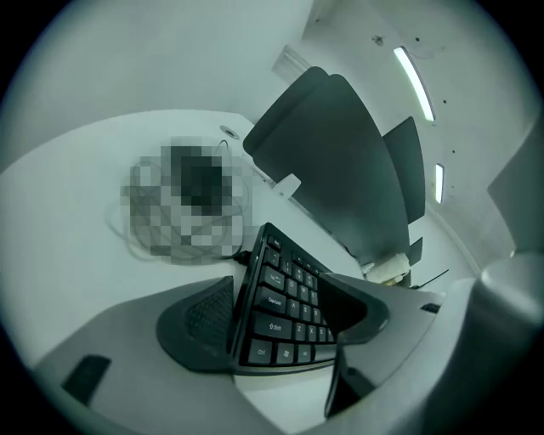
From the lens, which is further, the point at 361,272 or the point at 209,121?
the point at 361,272

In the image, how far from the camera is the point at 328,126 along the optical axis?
0.196m

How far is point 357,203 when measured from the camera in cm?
30.1

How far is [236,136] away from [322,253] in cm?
39.8

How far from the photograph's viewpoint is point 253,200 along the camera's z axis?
0.210 metres

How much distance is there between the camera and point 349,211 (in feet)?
1.053

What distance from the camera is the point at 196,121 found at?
234mm

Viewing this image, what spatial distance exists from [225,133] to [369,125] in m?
0.336

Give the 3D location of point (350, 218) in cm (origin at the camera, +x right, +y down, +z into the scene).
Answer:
(22.0, 1.5, 33.7)

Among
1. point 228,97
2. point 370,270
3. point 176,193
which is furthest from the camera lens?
point 228,97

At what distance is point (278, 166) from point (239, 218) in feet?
0.493

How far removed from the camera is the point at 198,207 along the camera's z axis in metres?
0.122

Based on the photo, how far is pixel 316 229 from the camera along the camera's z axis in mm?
340

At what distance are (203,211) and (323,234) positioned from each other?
325mm

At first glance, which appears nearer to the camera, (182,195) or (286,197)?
(182,195)

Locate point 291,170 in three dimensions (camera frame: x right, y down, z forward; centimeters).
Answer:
(3.6, -9.1, 25.9)

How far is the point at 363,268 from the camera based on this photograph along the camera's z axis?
1.675 feet

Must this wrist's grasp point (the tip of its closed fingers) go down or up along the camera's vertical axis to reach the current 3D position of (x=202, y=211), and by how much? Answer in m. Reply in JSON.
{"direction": "up", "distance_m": 0.055}

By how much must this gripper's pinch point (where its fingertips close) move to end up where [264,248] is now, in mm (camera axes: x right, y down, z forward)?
(-16, -23, 0)

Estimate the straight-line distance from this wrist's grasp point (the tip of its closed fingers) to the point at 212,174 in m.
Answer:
0.126

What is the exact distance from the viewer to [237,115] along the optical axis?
1.806 feet

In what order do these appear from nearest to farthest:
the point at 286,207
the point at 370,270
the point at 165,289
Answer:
the point at 165,289, the point at 286,207, the point at 370,270

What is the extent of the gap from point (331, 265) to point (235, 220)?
25.2 centimetres

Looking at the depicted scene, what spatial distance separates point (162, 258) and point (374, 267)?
2.355 feet

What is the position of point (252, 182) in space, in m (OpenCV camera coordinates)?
(-0.042, -0.060, 0.239)

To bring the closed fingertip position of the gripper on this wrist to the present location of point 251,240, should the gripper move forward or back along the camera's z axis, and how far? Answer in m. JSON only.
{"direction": "forward", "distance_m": 0.045}

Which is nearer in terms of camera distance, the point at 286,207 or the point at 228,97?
the point at 286,207
